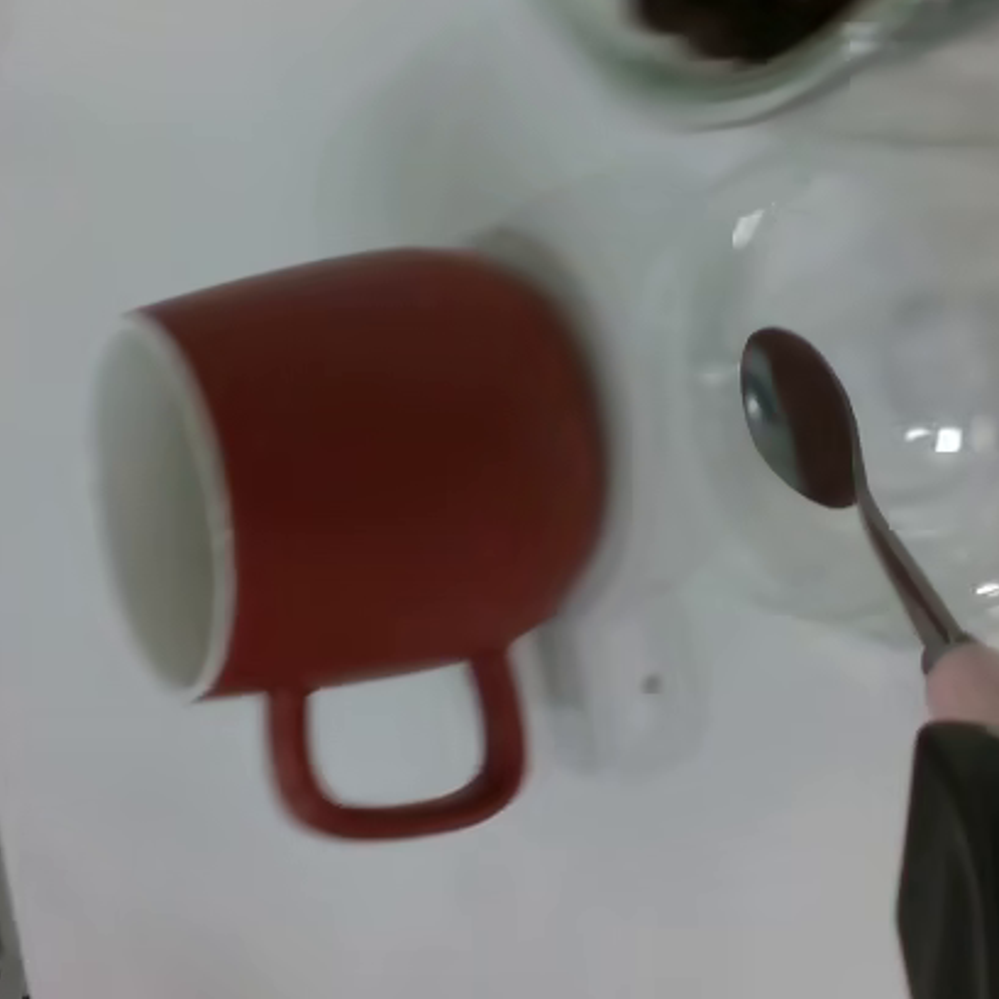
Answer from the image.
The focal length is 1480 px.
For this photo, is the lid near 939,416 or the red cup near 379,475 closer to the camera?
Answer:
The lid is closer.
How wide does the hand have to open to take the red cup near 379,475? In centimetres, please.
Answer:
About 10.7cm.
